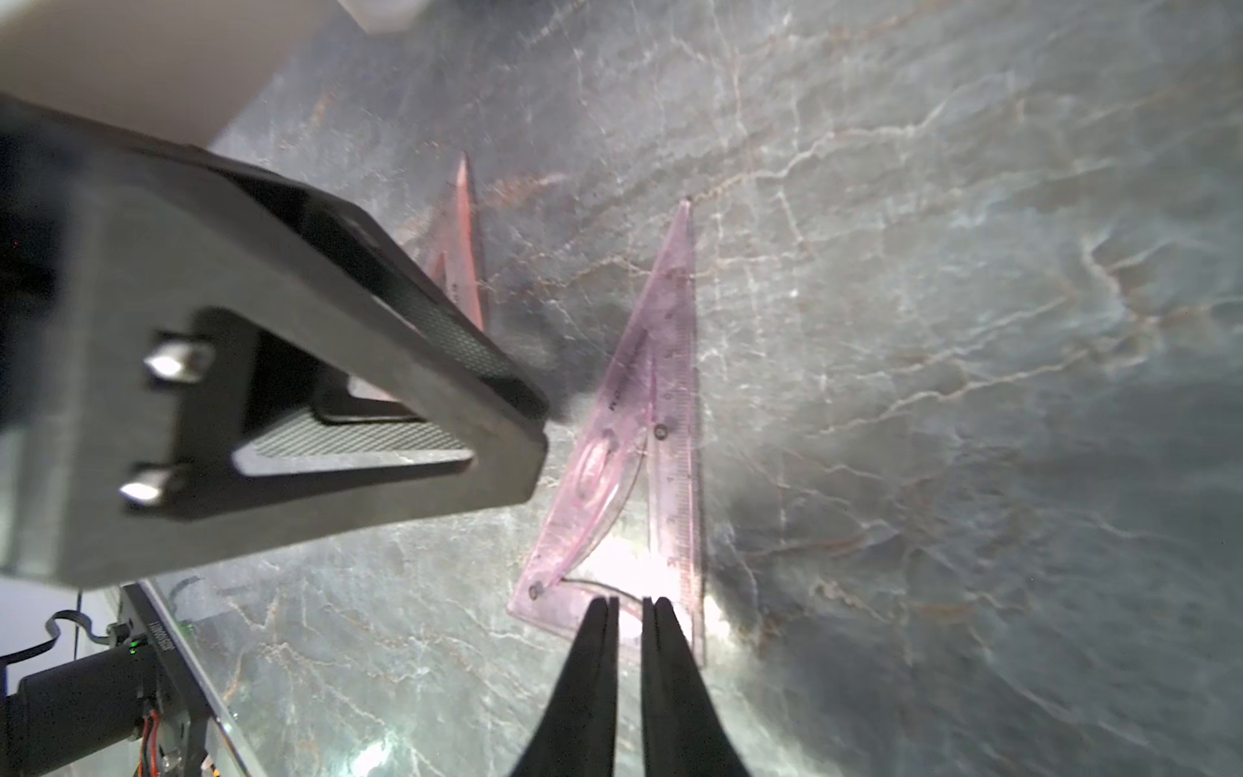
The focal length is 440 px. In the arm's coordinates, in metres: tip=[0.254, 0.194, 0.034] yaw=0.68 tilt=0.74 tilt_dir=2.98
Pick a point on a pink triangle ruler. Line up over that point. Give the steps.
Pink triangle ruler: pixel (645, 416)
Going straight down, the gripper lands at: (673, 589)
Offset right in the picture: about -0.008 m
Offset up in the picture: about 0.043 m
Picture right, in the arm's axes = (cos(yaw), sin(yaw)) = (cos(0.68), sin(0.68)) = (0.778, 0.629)
Picture up, in the arm's axes = (-sin(yaw), cos(yaw)) = (-0.629, 0.778)
Move = offset right * picture right + offset up * picture up = -0.008 * (0.778, 0.629) + 0.043 * (-0.629, 0.778) = (-0.033, 0.028) m
New position = tip + move = (0.254, 0.194) + (-0.033, 0.028) = (0.221, 0.222) m
Length of the move = sqrt((-0.033)^2 + 0.028^2) = 0.043 m
Lined up already (within 0.02 m)? 0.043 >= 0.02, so no
